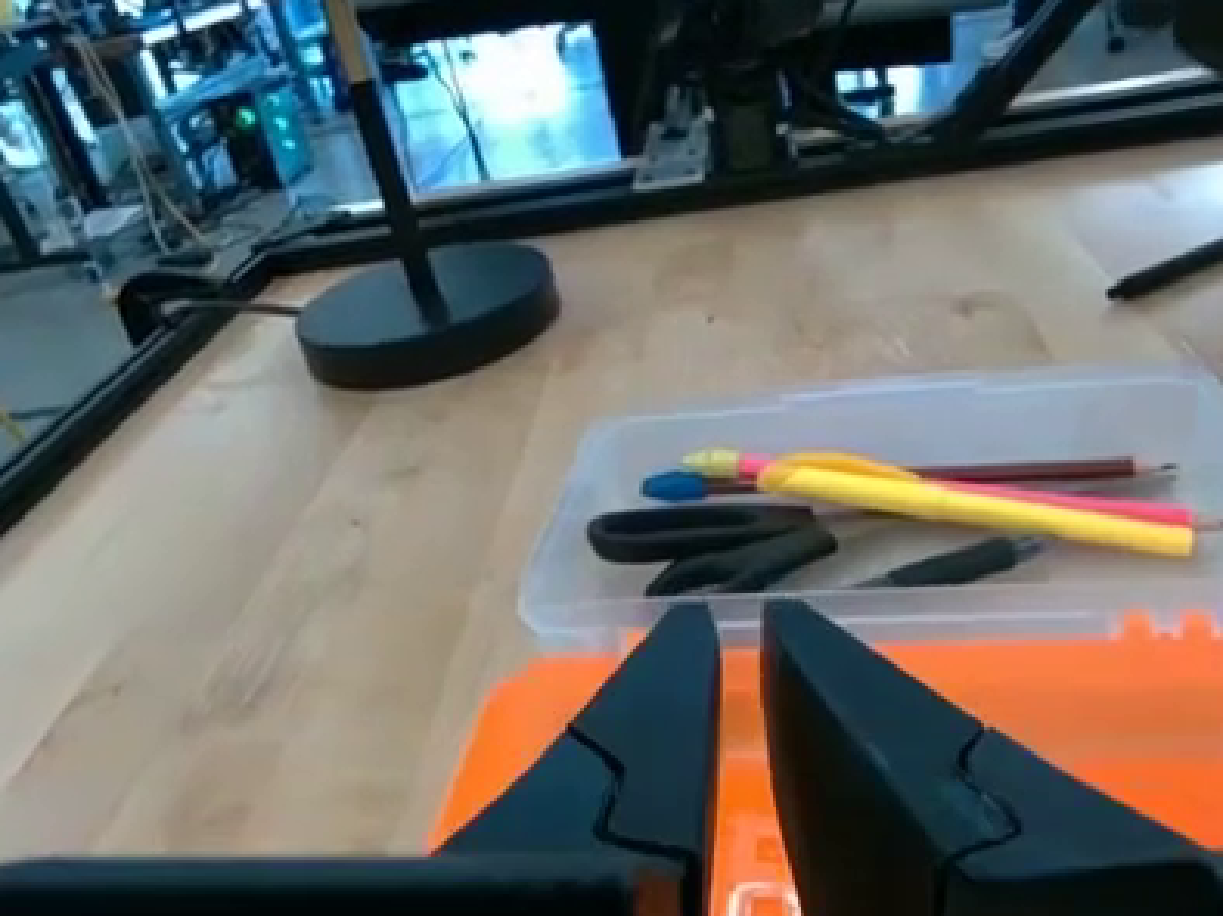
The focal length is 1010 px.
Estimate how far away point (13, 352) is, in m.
3.326
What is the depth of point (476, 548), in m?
0.390
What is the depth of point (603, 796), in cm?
6.5
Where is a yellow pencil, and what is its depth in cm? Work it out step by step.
Location: (892, 495)
Edges: (762, 474), (1194, 546)
Apparent size = sqrt((1194 - 762)^2 + (546 - 474)^2) = 438 px
Real size: about 13.4 cm
Distance = focal length * real size / apparent size = 1010 * 13.4 / 438 = 30.9 cm
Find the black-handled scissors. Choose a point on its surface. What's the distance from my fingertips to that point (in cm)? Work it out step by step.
Where the fingertips would meet: at (728, 633), depth: about 11.0 cm
Black-handled scissors: at (740, 544), depth: about 33.3 cm
Ahead = object depth - fingertip depth = 33.3 - 11.0 = 22.3 cm
Right of the fingertips: about 2.5 cm
Down from the fingertips: about 1.0 cm
Total distance = sqrt(ahead^2 + right^2 + down^2) = sqrt(22.3^2 + 2.5^2 + 1.0^2) = 22.5 cm
